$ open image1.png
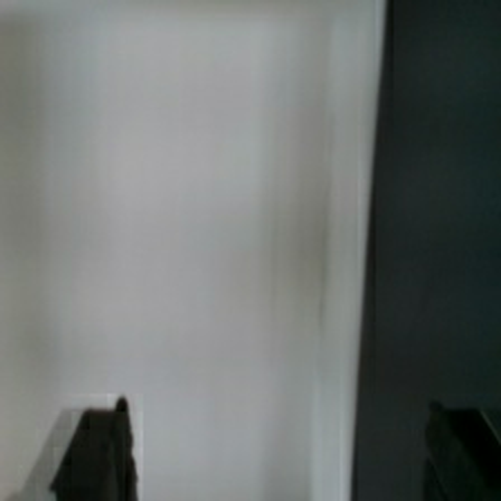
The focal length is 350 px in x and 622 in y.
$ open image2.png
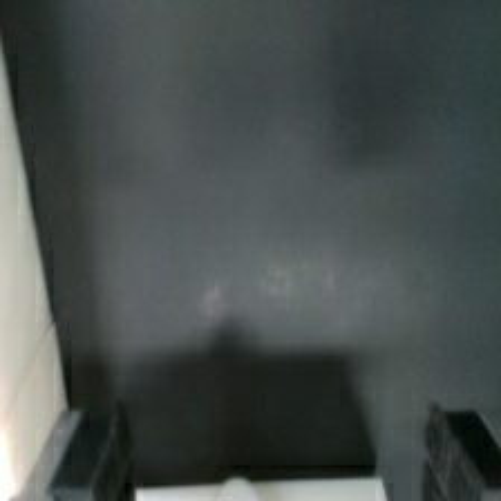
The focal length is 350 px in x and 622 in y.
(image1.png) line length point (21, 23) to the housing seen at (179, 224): 0.10m.
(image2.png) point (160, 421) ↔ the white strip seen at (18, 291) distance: 0.05m.
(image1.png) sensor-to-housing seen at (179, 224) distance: 0.20m.
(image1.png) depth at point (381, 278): 0.21m.
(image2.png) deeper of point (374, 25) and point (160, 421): Point (160, 421).
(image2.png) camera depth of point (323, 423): 0.13m.
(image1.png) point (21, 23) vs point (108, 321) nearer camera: Point (21, 23).
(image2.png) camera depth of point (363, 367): 0.13m.
